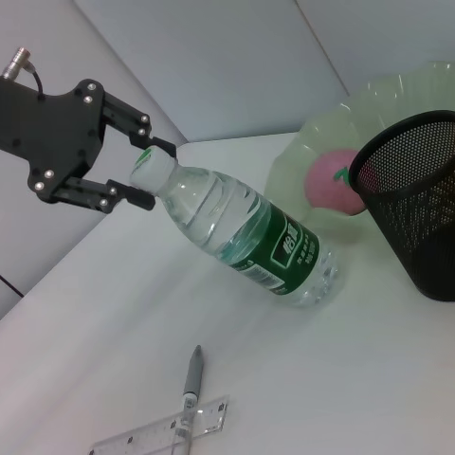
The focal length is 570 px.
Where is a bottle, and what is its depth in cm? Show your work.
Position in the image: (256, 241)
Endpoints: (137, 159), (330, 287)
Span in pixels = √((330 − 137)² + (287 − 159)²) = 232 px
True span ≈ 18.4 cm
Distance from the camera = focal length × true span / span in pixels = 570 × 18.4 / 232 = 45.2 cm
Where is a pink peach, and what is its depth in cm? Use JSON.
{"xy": [330, 179], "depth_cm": 50.9}
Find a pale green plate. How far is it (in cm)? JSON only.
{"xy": [408, 94], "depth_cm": 56.9}
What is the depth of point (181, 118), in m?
0.941
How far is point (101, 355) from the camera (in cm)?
60.2
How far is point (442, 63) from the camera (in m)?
0.537
